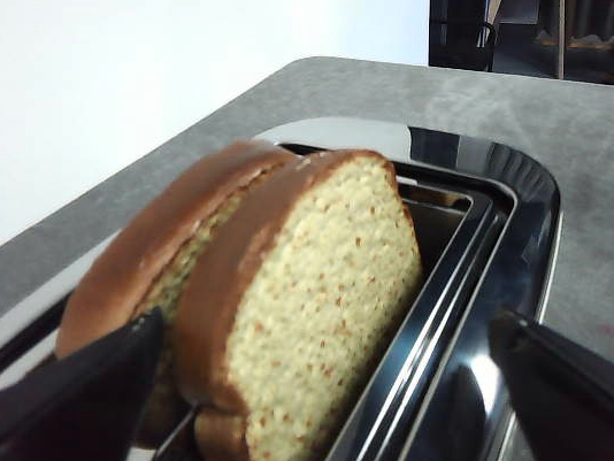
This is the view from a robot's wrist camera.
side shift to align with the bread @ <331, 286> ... Right 0.001 metres.
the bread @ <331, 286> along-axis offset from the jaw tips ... 0.024 metres.
